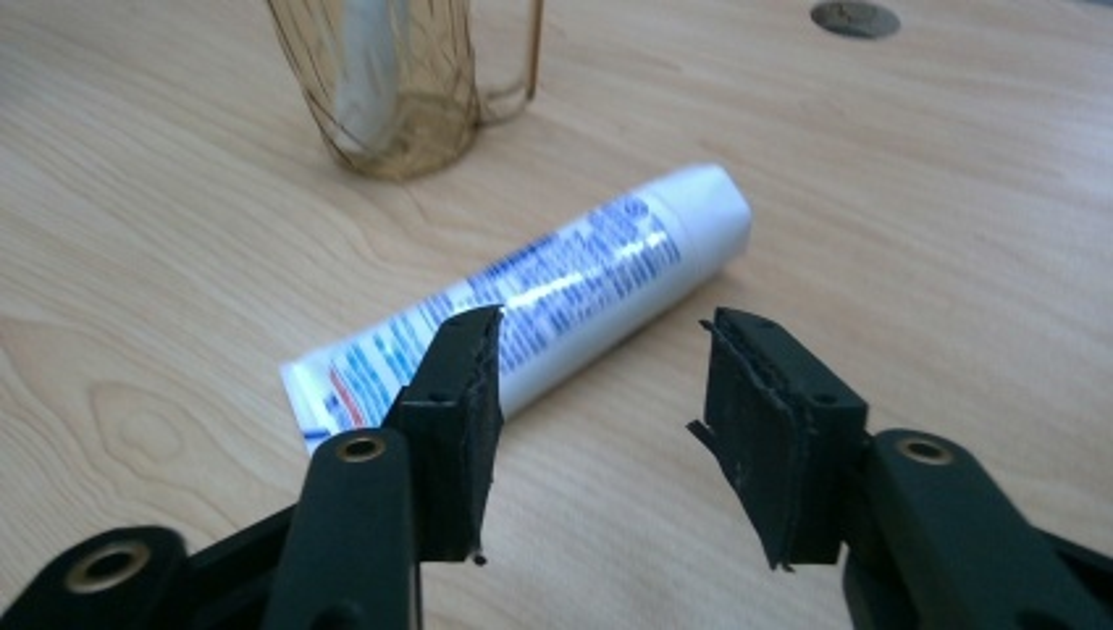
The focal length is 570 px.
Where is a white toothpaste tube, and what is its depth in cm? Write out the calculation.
Position in the image: (605, 271)
Edge pixels: (497, 264), (556, 381)
Apparent size = √((556 − 497)² + (381 − 264)²) = 131 px
Real size ≈ 4.0 cm
Depth = focal length × real size / apparent size = 570 × 4.0 / 131 = 17.4 cm
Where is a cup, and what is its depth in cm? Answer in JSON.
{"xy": [381, 53], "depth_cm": 20.7}
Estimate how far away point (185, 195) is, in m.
0.245
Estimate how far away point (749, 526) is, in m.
0.157
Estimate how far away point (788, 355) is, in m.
0.083
